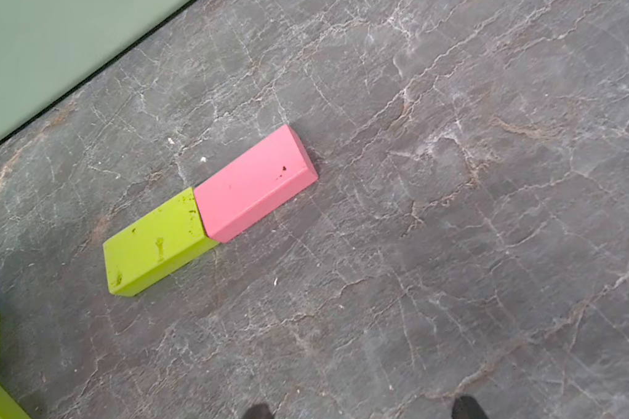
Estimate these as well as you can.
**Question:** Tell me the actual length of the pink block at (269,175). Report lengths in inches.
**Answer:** 2.4 inches.

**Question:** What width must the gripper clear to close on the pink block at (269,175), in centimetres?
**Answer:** 3.2 centimetres.

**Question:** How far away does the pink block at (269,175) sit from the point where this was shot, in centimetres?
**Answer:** 20.3 centimetres.

